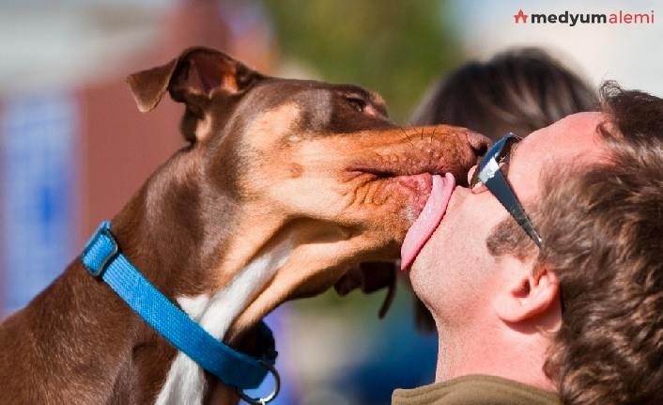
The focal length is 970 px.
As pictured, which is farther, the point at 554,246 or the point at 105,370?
the point at 105,370

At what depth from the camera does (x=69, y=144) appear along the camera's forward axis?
12508 mm

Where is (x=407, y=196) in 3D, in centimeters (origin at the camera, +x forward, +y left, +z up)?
(337, -26, 2)

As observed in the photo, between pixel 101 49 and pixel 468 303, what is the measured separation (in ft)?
79.1

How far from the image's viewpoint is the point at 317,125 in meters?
3.68

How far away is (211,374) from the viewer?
10.9ft

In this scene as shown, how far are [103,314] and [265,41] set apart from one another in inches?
355

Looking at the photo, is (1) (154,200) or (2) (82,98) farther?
(2) (82,98)

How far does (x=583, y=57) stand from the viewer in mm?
9523

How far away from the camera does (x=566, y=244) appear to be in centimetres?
274

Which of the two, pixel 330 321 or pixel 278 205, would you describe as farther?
pixel 330 321

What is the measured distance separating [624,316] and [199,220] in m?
1.59

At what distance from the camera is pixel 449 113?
460 cm

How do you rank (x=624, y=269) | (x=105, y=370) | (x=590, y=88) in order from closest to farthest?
(x=624, y=269)
(x=105, y=370)
(x=590, y=88)

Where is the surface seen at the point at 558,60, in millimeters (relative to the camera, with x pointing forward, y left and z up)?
(4730, -1110, 694)

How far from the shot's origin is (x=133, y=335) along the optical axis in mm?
3287

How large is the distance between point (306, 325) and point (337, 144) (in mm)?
8952

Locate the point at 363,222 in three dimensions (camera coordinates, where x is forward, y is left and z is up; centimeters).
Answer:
(340, -11, -7)

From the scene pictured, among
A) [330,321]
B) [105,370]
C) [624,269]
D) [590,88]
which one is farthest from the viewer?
[330,321]

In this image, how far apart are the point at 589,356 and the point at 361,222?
103 centimetres

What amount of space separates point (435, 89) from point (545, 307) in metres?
2.27

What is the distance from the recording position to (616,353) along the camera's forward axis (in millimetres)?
2648

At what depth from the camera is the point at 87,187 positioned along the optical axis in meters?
12.6
